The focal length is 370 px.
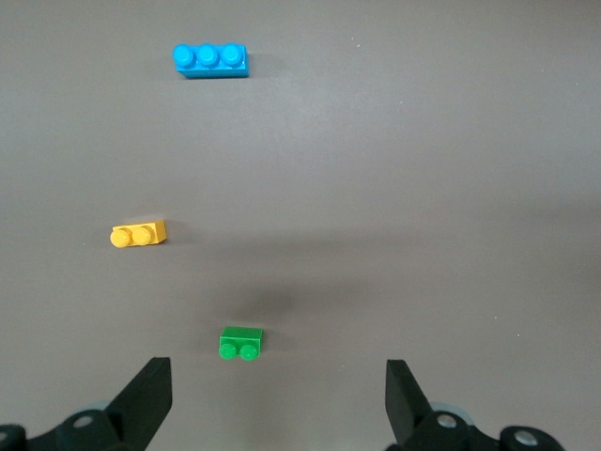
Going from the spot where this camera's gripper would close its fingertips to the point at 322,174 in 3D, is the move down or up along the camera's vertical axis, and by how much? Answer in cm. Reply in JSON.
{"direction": "up", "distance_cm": 14.7}

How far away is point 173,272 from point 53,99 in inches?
12.14

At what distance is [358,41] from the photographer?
525 millimetres

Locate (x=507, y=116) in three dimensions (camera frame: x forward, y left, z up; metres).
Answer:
(0.549, -0.310, 0.173)

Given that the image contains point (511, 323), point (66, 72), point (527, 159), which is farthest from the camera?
point (511, 323)

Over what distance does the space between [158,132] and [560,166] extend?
621 millimetres

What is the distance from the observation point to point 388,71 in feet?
1.750

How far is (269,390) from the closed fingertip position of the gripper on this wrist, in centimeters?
50.8

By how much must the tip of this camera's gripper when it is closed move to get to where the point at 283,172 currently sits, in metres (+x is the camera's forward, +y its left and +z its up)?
(0.392, 0.021, 0.149)

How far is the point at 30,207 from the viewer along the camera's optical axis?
0.557 metres

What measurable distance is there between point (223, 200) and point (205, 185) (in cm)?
3.5

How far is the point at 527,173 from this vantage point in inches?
22.24

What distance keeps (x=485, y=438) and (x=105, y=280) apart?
1.966 feet

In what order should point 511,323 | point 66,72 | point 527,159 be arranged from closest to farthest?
point 66,72, point 527,159, point 511,323

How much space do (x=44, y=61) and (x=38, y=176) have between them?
16.6 cm

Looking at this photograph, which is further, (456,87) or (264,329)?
(264,329)

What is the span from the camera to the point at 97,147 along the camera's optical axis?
543 mm

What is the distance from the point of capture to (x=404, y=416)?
12.1 cm

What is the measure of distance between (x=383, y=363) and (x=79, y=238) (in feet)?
1.758

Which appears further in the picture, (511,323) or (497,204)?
(511,323)

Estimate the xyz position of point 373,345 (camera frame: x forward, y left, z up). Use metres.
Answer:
(0.612, -0.118, -0.195)

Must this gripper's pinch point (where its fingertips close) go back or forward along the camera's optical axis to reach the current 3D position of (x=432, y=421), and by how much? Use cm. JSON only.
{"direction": "back", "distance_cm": 6.0}

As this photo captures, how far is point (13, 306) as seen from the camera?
1.920ft

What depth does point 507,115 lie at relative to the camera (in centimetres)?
54.9

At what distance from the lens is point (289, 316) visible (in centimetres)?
59.9

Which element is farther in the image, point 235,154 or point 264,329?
point 264,329

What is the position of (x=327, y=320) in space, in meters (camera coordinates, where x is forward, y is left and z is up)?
(0.602, -0.039, -0.151)
